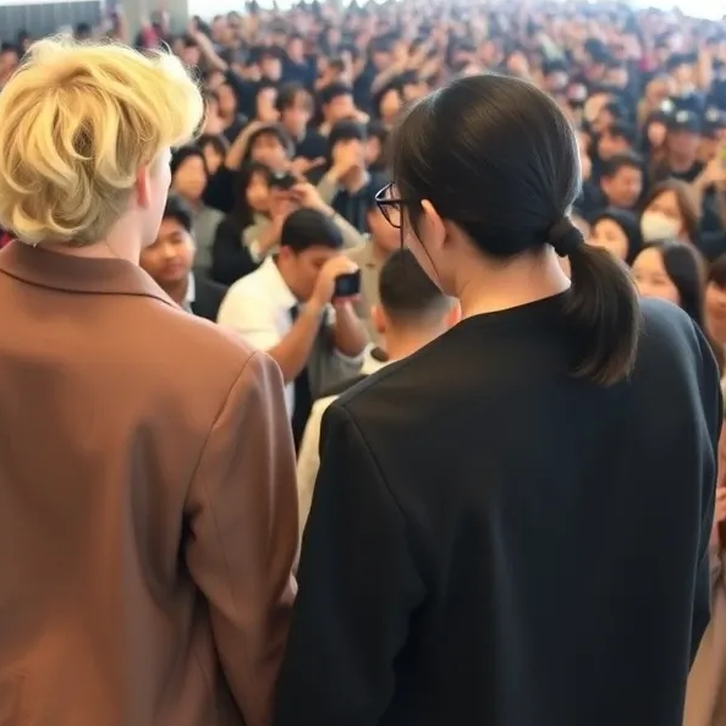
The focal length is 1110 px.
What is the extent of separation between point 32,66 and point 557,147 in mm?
570

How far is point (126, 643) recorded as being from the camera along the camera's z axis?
4.00 ft

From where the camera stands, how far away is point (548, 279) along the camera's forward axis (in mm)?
1178

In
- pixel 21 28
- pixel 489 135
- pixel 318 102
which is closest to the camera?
pixel 489 135

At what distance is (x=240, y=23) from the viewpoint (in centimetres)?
1738

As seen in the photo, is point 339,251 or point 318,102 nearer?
point 339,251

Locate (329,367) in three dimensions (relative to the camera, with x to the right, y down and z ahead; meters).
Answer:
(-0.10, 0.01, 3.28)

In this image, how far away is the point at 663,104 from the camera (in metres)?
7.66

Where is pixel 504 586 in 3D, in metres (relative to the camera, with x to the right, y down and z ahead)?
(0.15, 0.23, 1.16)

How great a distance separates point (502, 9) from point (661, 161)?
17890 millimetres

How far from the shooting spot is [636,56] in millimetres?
12405

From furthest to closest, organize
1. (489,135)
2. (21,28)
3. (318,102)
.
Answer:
(21,28)
(318,102)
(489,135)

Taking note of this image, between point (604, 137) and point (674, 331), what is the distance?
5.11 meters

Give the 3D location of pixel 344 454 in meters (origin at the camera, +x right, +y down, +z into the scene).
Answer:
(-0.02, 0.09, 1.13)

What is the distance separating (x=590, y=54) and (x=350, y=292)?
1034cm

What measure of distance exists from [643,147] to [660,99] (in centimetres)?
140

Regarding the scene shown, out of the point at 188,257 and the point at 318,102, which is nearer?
the point at 188,257

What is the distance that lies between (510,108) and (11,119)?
521 mm

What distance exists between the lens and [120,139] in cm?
116

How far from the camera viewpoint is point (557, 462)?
1.14 m

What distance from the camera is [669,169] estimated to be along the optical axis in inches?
230

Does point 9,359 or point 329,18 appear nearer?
point 9,359

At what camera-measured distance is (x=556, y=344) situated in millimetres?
1142
